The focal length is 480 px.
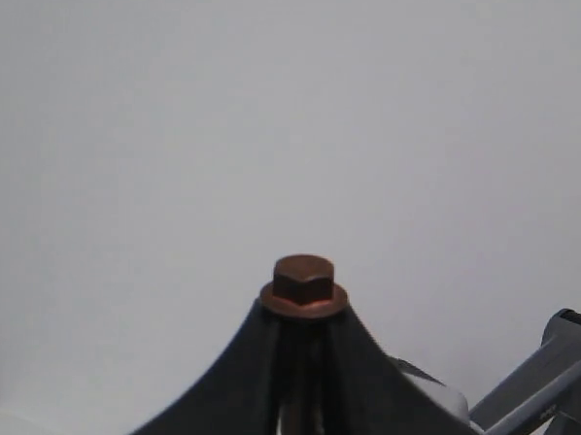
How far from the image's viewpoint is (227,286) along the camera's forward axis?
2.107 ft

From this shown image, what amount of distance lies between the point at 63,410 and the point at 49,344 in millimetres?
100

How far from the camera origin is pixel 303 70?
57.4 cm

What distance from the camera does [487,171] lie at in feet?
1.851

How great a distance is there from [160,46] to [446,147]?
14.60 inches

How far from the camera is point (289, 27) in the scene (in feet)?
1.859

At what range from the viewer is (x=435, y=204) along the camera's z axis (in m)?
0.580

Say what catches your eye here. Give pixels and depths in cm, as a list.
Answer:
- rusty bolt (304, 279): 10.4 cm

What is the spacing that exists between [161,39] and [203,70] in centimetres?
6.5

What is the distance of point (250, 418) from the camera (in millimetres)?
69

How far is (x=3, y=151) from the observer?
0.655m

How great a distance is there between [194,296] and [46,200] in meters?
0.242

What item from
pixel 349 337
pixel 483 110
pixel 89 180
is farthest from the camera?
pixel 89 180

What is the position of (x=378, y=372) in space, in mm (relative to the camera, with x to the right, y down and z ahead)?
(15, 27, 84)

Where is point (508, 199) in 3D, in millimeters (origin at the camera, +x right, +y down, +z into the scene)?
(256, -21, 566)

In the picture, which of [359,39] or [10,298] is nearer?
[359,39]

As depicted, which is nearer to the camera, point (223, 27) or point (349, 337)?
point (349, 337)

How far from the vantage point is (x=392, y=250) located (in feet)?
1.966
